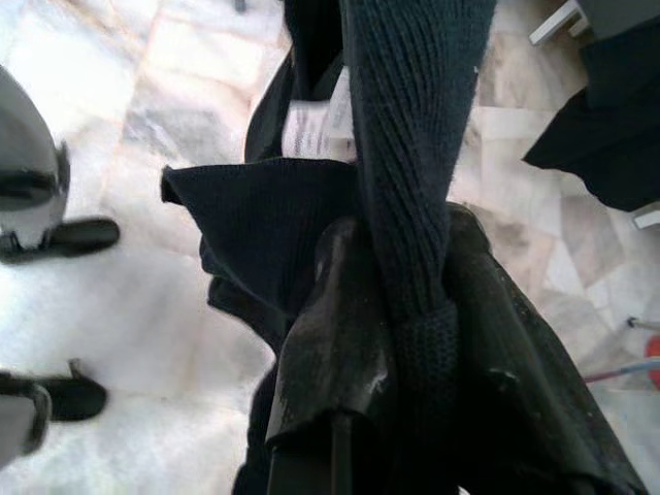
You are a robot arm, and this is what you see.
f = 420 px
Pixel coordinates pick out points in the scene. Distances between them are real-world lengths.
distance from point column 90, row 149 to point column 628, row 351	136.9 cm.
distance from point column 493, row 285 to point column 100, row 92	97.5 cm.
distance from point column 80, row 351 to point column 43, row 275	14.4 cm.
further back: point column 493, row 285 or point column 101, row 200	Point column 101, row 200.
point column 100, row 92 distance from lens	84.0 cm.
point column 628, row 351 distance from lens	109.1 cm.
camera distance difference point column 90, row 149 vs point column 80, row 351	11.0 cm.
